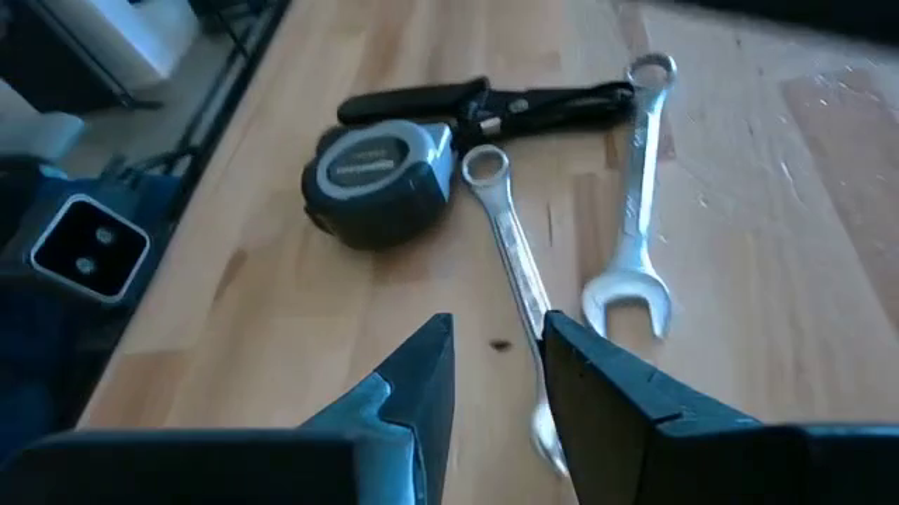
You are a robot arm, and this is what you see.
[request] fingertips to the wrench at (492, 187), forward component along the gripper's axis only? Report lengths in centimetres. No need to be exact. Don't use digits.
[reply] eleven centimetres
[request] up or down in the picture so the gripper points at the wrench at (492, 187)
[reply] up
